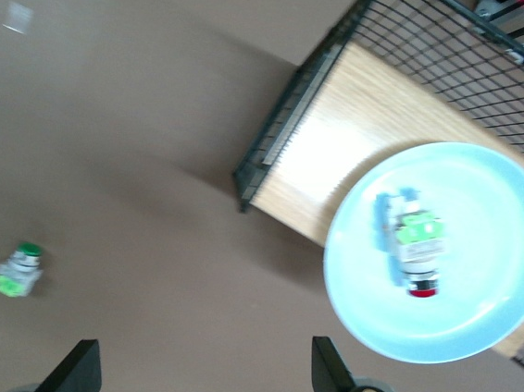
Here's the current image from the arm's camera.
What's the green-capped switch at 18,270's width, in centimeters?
Approximately 4.5 cm.
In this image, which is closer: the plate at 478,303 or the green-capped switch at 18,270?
Closer: the plate
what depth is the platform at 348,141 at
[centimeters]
Approximately 28.8 cm.
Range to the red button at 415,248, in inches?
The red button at 415,248 sits about 10.7 in away.
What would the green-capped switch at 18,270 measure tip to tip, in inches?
I make the green-capped switch at 18,270 about 2.8 in.
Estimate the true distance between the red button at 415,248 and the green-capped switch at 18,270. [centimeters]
It comes to 44.4 cm.
